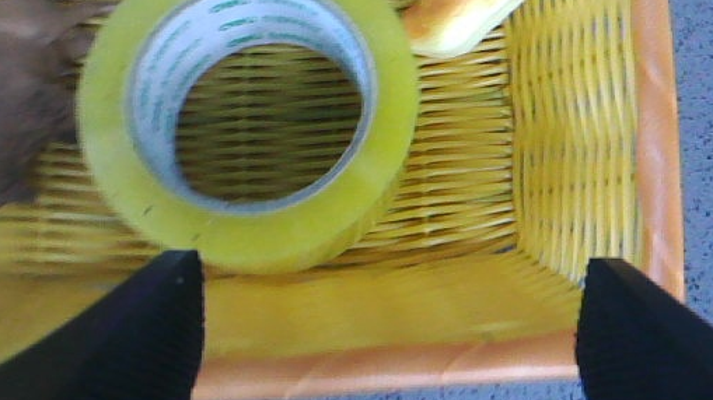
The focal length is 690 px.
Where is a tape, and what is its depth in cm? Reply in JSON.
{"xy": [226, 0], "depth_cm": 24.2}
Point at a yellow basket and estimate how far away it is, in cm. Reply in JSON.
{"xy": [544, 164], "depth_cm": 25.7}
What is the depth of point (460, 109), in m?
0.277
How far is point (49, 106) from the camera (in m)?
0.245
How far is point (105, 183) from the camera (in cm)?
21.5
